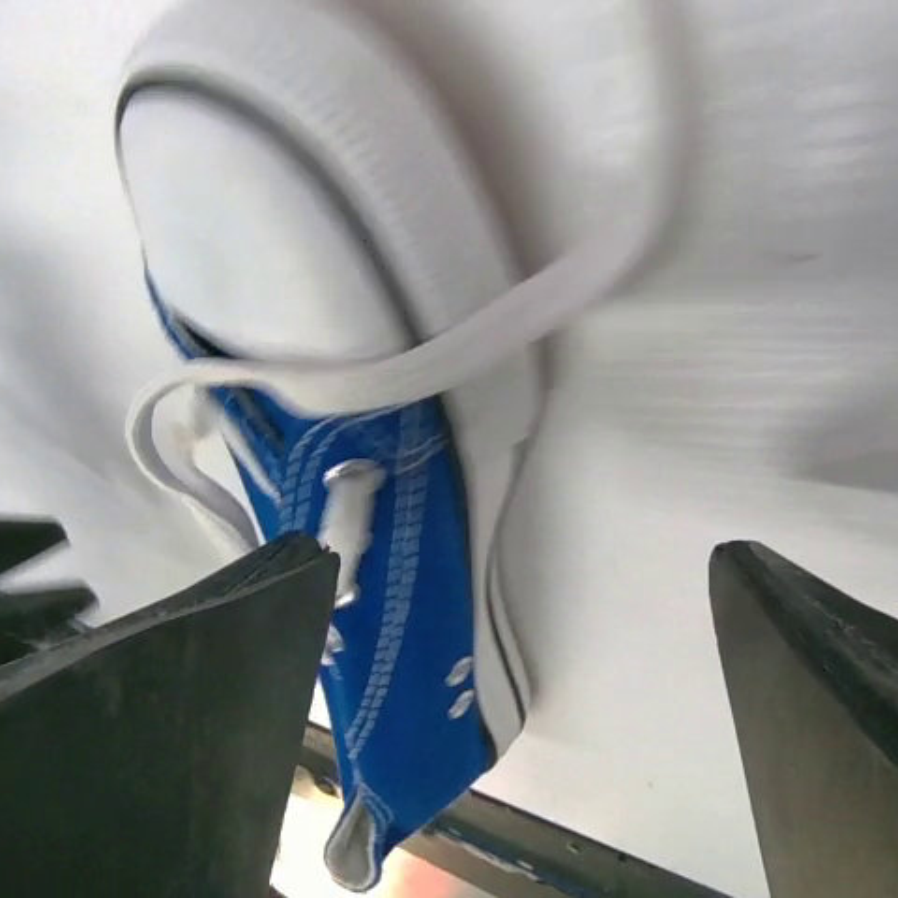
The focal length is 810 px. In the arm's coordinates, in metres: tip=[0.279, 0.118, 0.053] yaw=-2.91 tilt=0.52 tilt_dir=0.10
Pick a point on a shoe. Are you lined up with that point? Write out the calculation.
Shoe: at (326, 253)
Going straight down, the gripper lands at: (620, 406)
Gap right in the image ~ -0.042 m
Gap up in the image ~ 0.046 m
Image right, in the arm's axes = (cos(yaw), sin(yaw)) = (cos(-2.91), sin(-2.91)) = (-0.973, -0.230)
Image up, in the arm's axes = (-sin(yaw), cos(yaw)) = (0.230, -0.973)
Move = gap right * image right + gap up * image up = -0.042 * (-0.973, -0.230) + 0.046 * (0.230, -0.973) = (0.051, -0.035) m
New position = tip + move = (0.279, 0.118) + (0.051, -0.035) = (0.330, 0.083) m
Length of the move = sqrt(0.051**2 + (-0.035)**2) = 0.062 m
Lined up (within 0.02 m)? 0.062 >= 0.02, so no
